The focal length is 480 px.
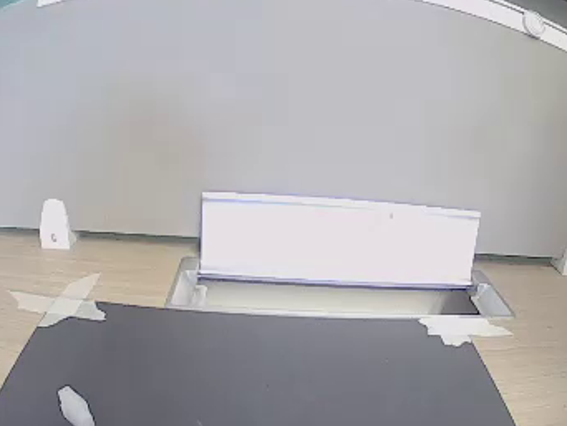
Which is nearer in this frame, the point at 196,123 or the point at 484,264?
the point at 196,123

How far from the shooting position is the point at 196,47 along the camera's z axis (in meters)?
0.447

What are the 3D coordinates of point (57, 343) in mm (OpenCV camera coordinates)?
(-193, 107, 337)

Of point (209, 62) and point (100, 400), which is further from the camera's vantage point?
point (209, 62)

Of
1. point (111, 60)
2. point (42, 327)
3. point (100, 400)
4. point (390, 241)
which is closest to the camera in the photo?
point (100, 400)

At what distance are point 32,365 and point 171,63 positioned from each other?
1.071 feet

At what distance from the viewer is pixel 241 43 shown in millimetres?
448

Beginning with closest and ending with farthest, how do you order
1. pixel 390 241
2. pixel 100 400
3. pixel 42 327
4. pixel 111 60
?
1. pixel 100 400
2. pixel 42 327
3. pixel 111 60
4. pixel 390 241

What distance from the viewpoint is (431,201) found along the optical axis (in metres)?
0.512

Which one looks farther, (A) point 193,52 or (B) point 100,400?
(A) point 193,52

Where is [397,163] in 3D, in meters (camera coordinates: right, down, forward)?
(0.122, -0.055, 0.497)

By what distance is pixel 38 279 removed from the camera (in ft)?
1.427

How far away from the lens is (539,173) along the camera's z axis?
497 millimetres

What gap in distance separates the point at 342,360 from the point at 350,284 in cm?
17.2

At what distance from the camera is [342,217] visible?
0.502 metres

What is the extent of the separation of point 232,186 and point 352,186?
0.127 meters

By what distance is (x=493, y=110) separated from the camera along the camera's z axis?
1.548ft

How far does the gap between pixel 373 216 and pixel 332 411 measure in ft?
0.829

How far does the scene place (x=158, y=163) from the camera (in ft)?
1.619

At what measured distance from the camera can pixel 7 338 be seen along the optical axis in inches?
12.87

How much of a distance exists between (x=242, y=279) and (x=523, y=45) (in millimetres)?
435

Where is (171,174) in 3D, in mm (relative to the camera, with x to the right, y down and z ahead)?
(-121, -42, 498)

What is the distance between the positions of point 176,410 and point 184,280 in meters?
0.195
